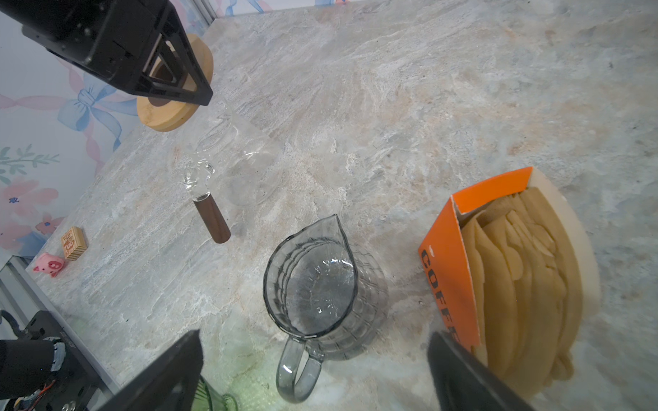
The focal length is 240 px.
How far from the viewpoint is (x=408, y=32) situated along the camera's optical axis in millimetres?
417

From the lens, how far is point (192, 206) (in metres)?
0.39

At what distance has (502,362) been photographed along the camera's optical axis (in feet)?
0.55

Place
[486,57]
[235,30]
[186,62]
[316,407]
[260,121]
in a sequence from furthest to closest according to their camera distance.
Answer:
[235,30] → [260,121] → [486,57] → [316,407] → [186,62]

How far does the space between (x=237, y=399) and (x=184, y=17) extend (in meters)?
0.86

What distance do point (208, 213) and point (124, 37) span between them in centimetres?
17.0

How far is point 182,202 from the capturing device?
0.40 m

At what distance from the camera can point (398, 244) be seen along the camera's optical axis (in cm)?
27.4

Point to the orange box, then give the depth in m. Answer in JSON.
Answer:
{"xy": [449, 275], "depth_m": 0.185}

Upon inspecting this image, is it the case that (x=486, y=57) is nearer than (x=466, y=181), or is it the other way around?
(x=466, y=181)

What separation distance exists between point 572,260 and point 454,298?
0.229 ft

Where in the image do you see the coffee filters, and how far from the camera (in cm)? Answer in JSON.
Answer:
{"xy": [519, 275], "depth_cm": 15.3}

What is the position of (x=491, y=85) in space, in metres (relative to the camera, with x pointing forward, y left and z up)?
(0.329, -0.211, 0.147)

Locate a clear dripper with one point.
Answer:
(247, 174)

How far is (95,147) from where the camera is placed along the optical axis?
0.55 m

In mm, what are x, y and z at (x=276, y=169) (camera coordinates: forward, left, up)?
(370, 83, 52)

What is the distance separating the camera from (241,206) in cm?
35.7

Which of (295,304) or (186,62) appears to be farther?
(295,304)

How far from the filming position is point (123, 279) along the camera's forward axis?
36.0cm

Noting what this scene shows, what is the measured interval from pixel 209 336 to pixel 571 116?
0.48 meters
